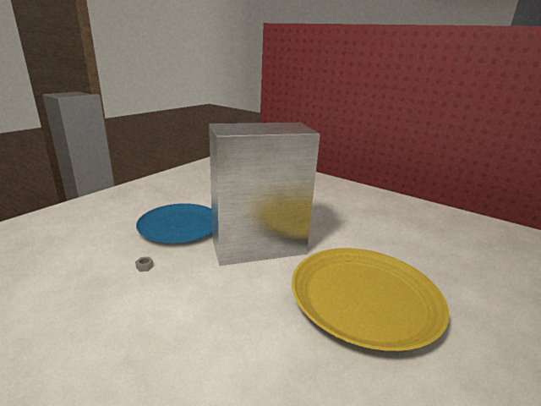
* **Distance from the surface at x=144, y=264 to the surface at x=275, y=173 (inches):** 8.1
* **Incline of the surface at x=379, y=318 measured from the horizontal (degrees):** 0
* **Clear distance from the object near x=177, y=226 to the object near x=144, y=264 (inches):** 1.4
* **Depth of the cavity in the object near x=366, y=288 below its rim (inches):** 0.5
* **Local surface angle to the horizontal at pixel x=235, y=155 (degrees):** 90
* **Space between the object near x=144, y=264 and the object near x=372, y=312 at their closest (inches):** 7.3
